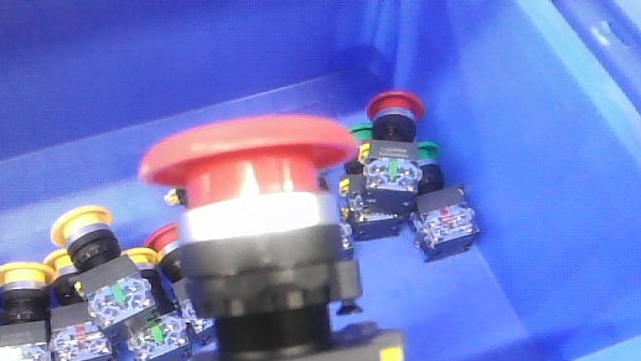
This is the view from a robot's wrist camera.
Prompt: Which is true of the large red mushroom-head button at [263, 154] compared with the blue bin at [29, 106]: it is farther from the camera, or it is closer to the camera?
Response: closer

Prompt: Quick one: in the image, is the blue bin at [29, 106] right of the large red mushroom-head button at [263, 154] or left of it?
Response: left

